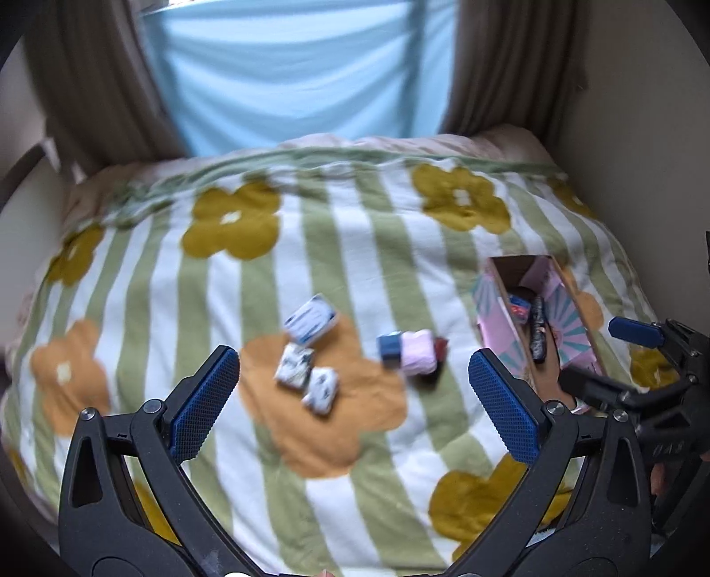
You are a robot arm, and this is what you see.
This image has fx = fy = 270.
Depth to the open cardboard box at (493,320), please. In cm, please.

42.4 centimetres.

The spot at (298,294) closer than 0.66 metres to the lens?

Yes.

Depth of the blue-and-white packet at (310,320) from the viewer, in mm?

445 millimetres.

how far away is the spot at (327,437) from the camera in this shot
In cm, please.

35.5 centimetres.

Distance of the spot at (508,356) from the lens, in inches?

14.7 inches.

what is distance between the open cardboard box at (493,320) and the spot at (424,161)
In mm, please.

482 millimetres.

